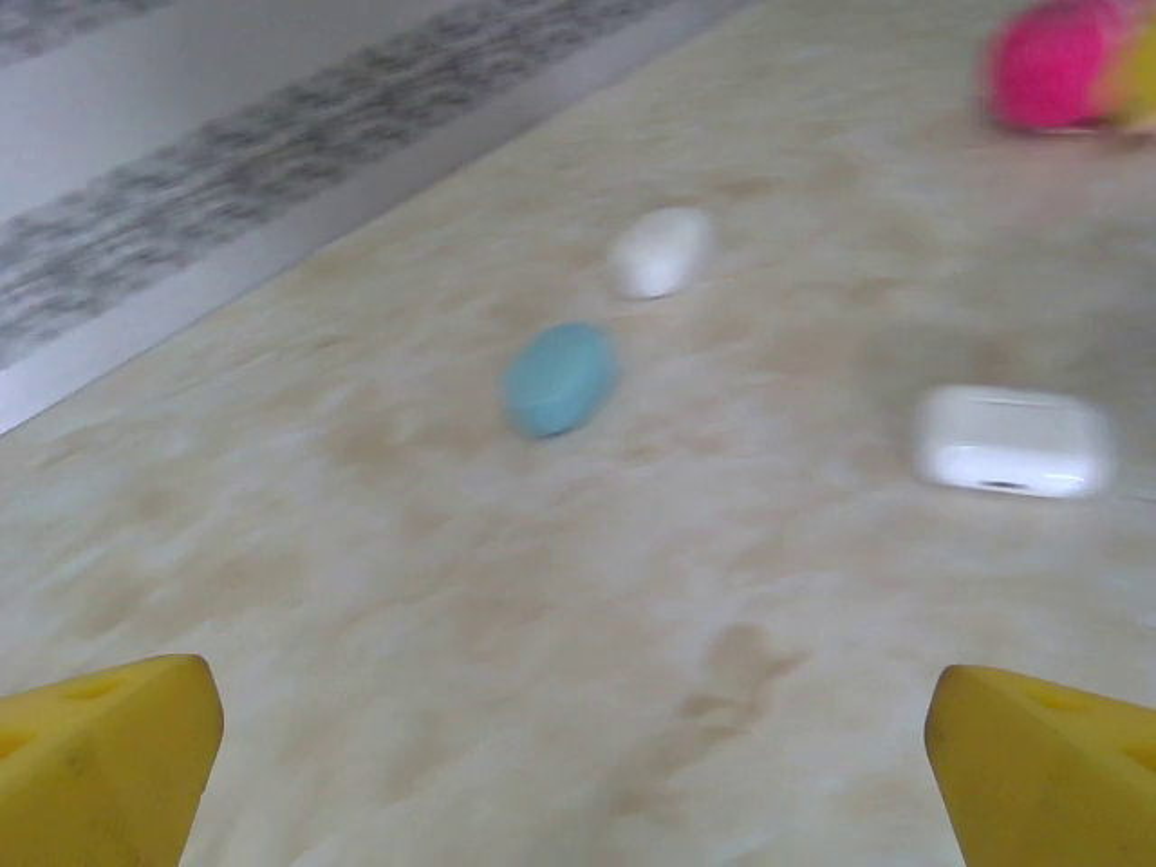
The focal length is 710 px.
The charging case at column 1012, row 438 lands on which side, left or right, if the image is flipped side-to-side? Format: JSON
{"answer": "left"}
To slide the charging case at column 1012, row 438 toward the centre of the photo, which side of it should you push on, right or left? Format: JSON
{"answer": "right"}
